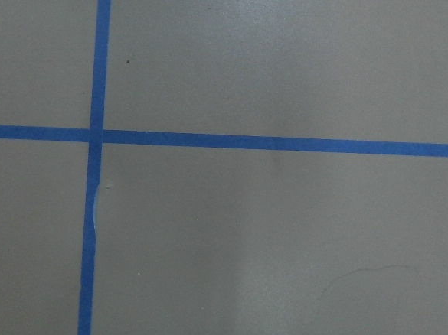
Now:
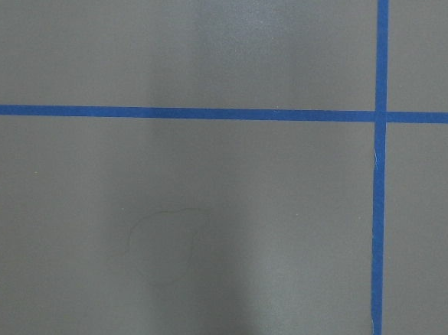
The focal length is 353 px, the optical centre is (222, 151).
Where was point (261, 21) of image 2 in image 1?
out of view
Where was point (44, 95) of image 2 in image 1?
[207, 120]
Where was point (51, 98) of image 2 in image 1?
[216, 124]
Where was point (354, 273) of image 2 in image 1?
out of view
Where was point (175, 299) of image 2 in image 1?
out of view
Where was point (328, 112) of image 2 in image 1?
out of view
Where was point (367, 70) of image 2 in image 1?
out of view
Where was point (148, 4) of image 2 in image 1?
[341, 11]
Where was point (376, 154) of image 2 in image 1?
out of view
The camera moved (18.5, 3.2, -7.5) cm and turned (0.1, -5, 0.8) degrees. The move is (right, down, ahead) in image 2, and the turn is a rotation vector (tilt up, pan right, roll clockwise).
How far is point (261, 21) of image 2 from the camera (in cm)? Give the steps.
Same point in image 1: out of view, so can't triangulate
Estimated depth ~ 33.4 cm
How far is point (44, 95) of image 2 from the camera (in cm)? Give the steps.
Same point in image 1: (207, 120)
Lens distortion: small
Without the rotation = (207, 120) rotated by (-0.1, 5, -0.8) degrees = (237, 121)
Disparity in x = 237 - 44 = 193 px
Pixels from centre = 237 - 222 = 15 px
Depth = (focal length * move right - pixels from centre * move ahead) / disparity = (353 * 18.5 - 15 * (-7.5)) / 193 = (6530.5 - (-112.5)) / 193 = 6643 / 193 = 34.4 cm
